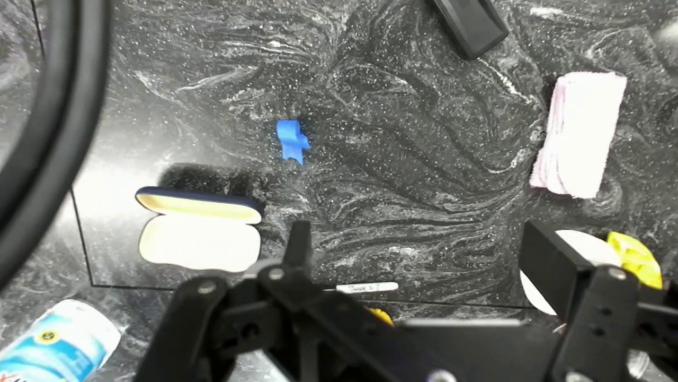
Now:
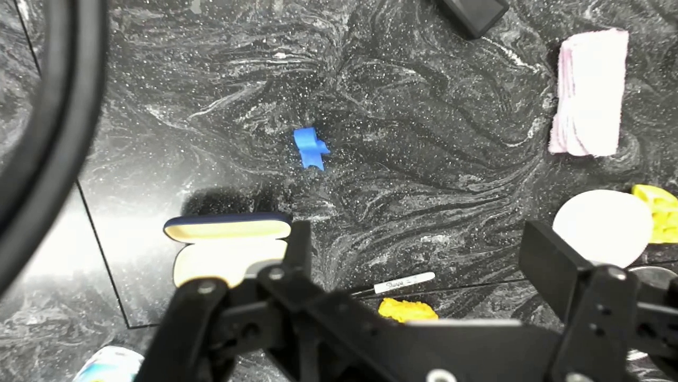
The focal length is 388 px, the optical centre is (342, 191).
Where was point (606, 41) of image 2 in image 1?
[601, 83]
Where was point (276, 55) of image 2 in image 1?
[271, 43]
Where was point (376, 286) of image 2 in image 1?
[338, 287]
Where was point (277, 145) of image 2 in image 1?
[259, 132]
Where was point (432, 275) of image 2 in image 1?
[396, 285]
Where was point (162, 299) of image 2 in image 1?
[128, 263]
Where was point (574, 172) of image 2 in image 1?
[552, 209]
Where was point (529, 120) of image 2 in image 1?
[514, 149]
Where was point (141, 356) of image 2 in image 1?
[102, 316]
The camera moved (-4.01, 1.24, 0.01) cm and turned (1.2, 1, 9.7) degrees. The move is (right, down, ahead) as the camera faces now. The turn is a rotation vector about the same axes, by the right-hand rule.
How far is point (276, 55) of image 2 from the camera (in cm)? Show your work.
Same point in image 1: (271, 43)
Lens distortion: small
Without the rotation = (271, 43) rotated by (-1.2, -1, -9.7) degrees = (241, 66)
Disparity in x = 241 − 276 = -35 px
Pixels from centre = 241 − 342 = -101 px
Depth = (focal length × move right − pixels from centre × move ahead) / disparity = (388 × (-4.01) − (-101) × 0.01) / (-35) = (-1555.88 − (-1.01)) / (-35) = -1554.87 / (-35) = 44.4 cm
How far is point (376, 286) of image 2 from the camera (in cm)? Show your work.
Same point in image 1: (338, 287)
Lens distortion: small
Without the rotation = (338, 287) rotated by (-1.2, -1, -9.7) degrees = (348, 295)
Disparity in x = 348 − 376 = -28 px
Pixels from centre = 348 − 342 = 6 px
Depth = (focal length × move right − pixels from centre × move ahead) / disparity = (388 × (-4.01) − 6 × 0.01) / (-28) = (-1555.88 − 0.06) / (-28) = -1555.94 / (-28) = 55.6 cm
